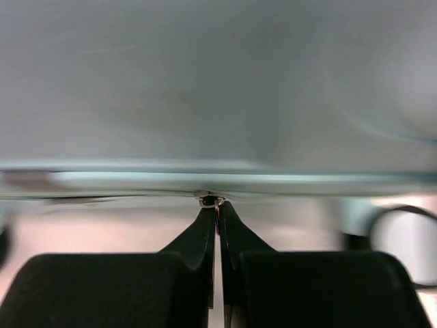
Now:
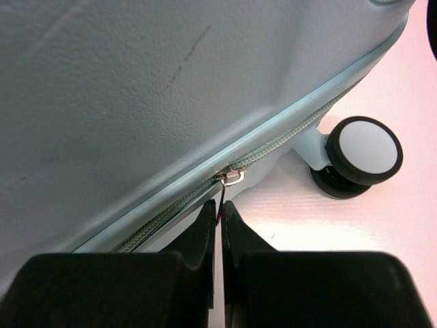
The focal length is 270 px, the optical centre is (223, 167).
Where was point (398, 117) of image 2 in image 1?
out of view
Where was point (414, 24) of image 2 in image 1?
out of view
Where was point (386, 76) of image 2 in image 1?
out of view
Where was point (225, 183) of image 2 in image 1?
moved
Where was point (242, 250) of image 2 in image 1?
on the gripper
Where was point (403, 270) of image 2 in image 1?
on the gripper
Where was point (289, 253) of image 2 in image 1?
on the gripper
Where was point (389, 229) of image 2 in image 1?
out of view
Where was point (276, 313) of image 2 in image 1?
on the gripper
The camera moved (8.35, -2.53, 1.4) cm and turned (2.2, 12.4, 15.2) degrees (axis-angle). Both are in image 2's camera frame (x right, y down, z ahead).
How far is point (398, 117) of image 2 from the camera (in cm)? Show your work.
Same point in image 1: out of view, so can't triangulate
Estimated depth: about 26.0 cm
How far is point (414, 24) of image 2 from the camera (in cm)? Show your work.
Same point in image 1: out of view, so can't triangulate
Estimated depth: about 30.2 cm
